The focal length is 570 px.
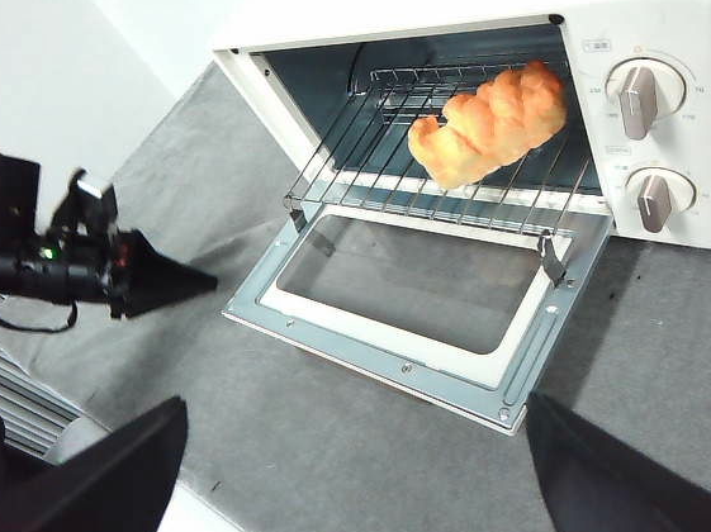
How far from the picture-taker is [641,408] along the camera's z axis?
0.34 meters

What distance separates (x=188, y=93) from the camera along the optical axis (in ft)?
3.16

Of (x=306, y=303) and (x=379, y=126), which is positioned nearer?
(x=306, y=303)

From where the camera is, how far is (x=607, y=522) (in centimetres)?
8.9

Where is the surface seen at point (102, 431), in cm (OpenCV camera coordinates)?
(-24.5, 16.0, 55.4)

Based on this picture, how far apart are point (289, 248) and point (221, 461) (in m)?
0.20

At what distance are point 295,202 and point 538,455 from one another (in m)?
0.52

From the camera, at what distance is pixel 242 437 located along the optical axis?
471mm

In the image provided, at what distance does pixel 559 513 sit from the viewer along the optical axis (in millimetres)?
105

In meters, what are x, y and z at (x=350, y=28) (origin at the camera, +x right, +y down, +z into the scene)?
(-0.003, -0.149, 0.362)

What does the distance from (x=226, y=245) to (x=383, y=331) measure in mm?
269

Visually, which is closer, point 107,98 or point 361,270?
point 361,270

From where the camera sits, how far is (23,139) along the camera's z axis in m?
1.35

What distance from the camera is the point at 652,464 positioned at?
0.09 meters

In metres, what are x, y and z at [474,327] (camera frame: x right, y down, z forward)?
(0.090, 0.047, 0.433)

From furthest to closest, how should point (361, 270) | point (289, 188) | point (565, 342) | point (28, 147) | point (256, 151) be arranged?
point (28, 147) → point (256, 151) → point (289, 188) → point (361, 270) → point (565, 342)

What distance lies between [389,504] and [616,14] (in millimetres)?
312

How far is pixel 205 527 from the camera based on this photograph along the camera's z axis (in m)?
0.44

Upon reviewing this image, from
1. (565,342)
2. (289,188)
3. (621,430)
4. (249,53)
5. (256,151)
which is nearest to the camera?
(621,430)

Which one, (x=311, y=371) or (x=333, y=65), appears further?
(x=333, y=65)

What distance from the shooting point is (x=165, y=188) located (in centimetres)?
79.7

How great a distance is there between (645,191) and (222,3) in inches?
42.25

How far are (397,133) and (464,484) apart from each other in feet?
1.06
